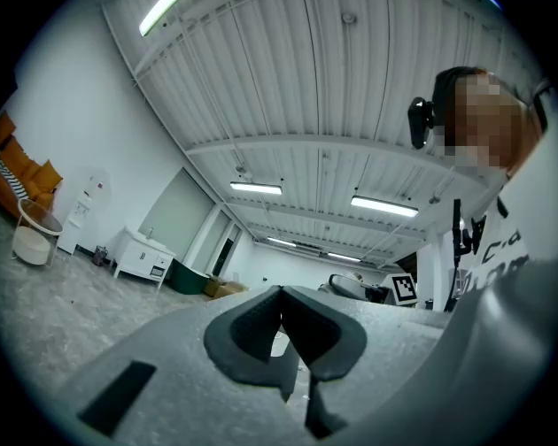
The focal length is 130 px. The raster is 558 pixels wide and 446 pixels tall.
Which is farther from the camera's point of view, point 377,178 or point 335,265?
point 335,265

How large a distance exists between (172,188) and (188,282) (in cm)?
228.1

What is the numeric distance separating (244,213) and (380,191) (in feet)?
13.837

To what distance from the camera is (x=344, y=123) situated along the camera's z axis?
4.395ft

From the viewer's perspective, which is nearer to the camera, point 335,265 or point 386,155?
point 386,155

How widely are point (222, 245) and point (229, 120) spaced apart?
156.48 inches

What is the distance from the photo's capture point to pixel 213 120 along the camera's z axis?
180.1 cm

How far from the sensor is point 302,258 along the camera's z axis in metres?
5.594

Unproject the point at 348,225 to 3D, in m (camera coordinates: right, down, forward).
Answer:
(1.651, 0.056, 2.960)

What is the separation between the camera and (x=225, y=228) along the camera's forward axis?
4.844 metres

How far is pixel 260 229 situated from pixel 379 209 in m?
4.205

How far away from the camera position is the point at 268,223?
4.921 m

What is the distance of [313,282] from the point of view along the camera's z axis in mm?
5057

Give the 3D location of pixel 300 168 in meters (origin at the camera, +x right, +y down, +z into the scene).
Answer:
(0.386, -0.972, 2.257)

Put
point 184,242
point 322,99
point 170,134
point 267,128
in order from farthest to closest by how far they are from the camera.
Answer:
point 184,242 > point 170,134 > point 267,128 > point 322,99

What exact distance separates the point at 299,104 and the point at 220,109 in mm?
1212

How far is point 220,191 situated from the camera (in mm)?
3760

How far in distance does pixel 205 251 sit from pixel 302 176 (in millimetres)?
3814

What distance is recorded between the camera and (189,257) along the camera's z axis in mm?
3355

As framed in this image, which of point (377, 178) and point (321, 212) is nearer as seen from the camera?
point (377, 178)

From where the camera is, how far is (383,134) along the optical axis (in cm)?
124.6

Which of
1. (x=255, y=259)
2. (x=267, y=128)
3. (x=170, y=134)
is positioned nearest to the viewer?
(x=267, y=128)

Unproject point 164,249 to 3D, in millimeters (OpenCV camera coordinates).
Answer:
(-2307, 553, 2189)
